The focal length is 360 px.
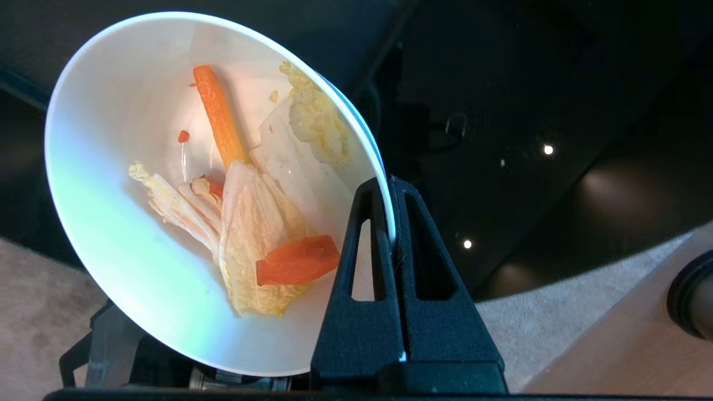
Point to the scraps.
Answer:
(250, 223)

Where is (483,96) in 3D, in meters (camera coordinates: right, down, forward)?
(0.079, -0.066, 0.223)

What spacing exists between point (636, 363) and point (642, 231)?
82.5 cm

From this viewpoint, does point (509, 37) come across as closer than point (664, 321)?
Yes

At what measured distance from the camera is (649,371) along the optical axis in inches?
33.11

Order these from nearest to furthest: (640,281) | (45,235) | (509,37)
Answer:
(509,37) < (45,235) < (640,281)

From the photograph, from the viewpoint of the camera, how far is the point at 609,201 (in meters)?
0.24

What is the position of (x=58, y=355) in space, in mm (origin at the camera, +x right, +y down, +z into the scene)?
(-742, 379, 878)

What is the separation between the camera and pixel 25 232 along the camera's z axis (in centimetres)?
27.2

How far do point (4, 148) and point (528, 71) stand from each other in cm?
35.8

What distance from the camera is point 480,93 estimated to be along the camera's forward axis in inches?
8.78

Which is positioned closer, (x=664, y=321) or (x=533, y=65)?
(x=533, y=65)

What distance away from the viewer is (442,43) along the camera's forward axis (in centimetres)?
21.4

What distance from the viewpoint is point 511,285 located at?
267mm

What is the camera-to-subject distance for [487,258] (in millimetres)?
262

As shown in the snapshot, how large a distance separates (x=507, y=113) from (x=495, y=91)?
0.02 metres

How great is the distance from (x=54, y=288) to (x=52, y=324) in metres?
0.11

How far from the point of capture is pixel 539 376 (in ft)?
2.80
